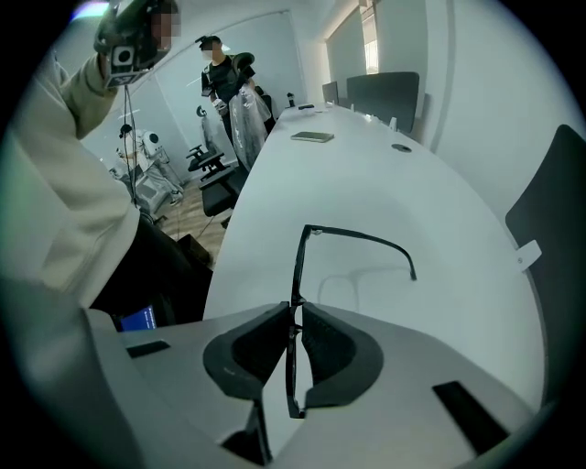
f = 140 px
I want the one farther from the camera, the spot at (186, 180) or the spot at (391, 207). The spot at (186, 180)
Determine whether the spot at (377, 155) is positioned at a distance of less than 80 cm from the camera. Yep
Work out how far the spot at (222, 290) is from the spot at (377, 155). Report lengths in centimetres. 47.8 cm
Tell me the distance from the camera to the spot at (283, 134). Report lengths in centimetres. 57.0 cm
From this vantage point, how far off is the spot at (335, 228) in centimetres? 20.7 cm
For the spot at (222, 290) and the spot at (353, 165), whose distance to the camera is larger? The spot at (353, 165)
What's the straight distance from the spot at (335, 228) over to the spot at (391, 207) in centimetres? 11.3 cm
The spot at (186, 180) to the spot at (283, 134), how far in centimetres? 310.7 cm
